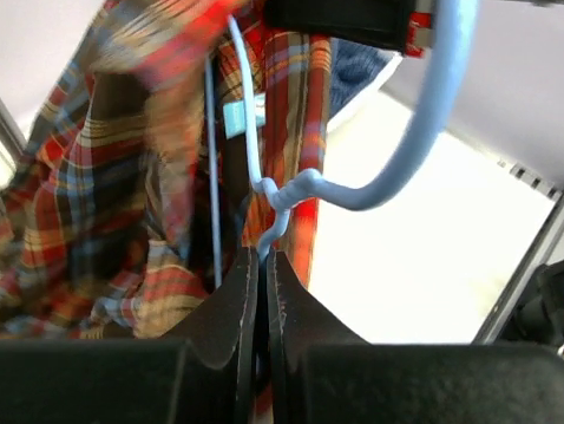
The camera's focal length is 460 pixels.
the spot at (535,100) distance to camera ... 761 millimeters
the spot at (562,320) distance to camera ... 526 millimeters
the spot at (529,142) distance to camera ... 817 millimeters
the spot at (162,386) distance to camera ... 33 millimeters
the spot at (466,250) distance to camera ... 695 millimeters
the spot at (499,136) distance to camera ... 834 millimeters
